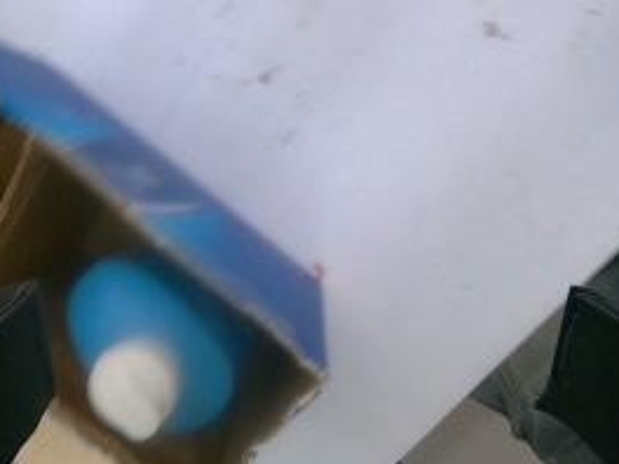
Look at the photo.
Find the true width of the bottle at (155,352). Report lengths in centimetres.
8.6 cm

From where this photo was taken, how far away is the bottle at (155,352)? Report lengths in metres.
0.189 m

